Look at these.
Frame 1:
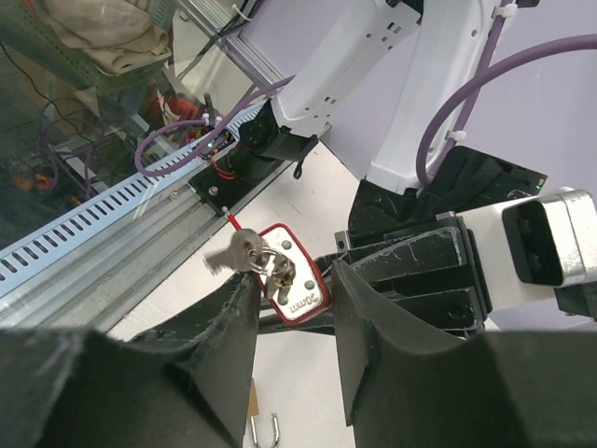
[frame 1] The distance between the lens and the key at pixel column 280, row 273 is 5.2 in.
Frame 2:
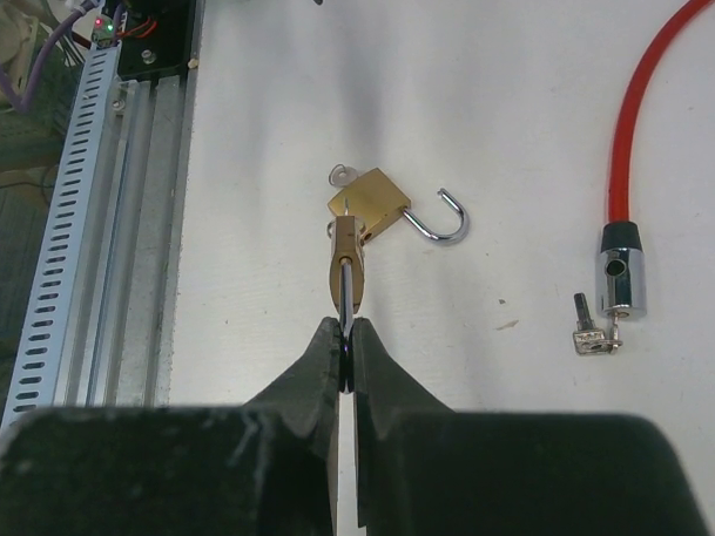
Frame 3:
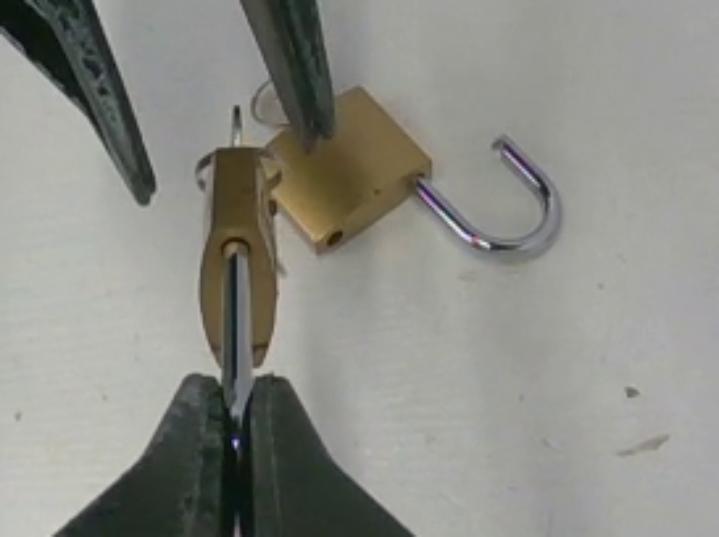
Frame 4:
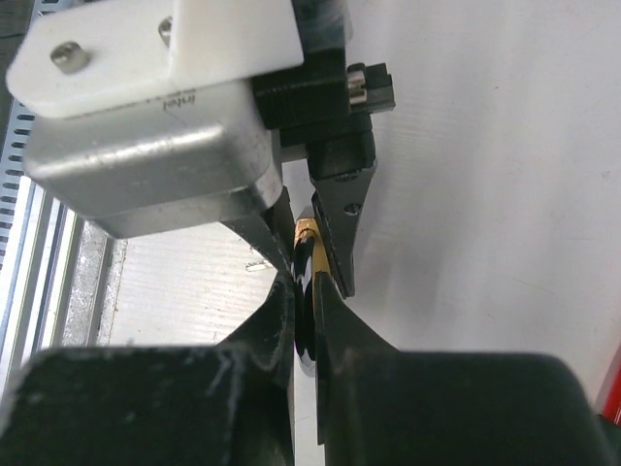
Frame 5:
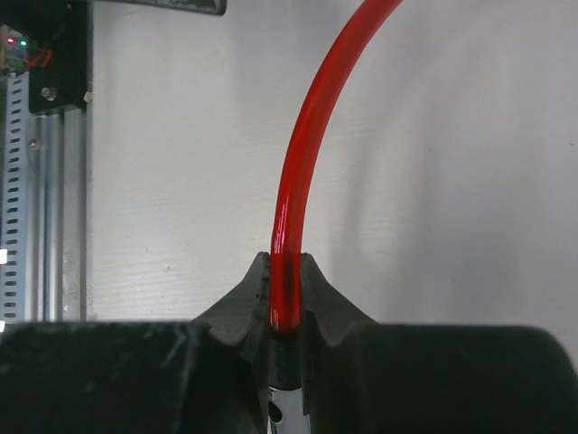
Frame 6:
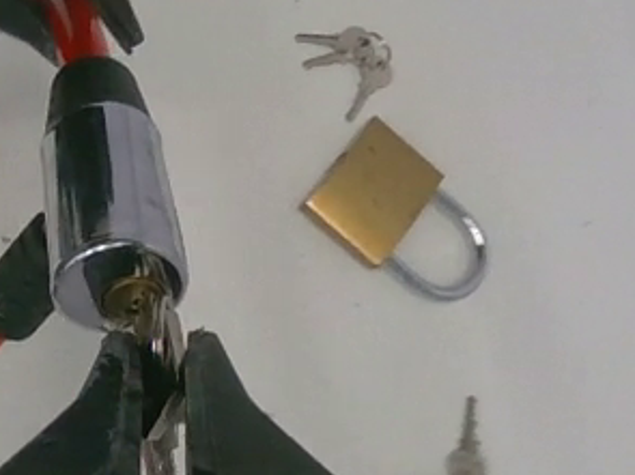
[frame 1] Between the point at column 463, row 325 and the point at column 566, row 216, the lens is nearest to the point at column 566, row 216.
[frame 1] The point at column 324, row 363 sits 19.7 in from the camera.
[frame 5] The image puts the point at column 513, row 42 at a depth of 9.2 in.
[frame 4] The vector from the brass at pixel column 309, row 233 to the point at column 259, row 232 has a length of 0.9 in.
